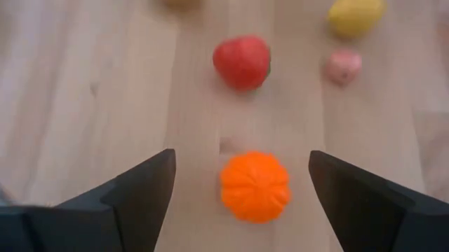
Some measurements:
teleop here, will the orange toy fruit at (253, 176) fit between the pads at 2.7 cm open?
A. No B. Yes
A. No
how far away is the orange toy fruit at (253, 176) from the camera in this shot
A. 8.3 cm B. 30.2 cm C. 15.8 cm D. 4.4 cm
C. 15.8 cm
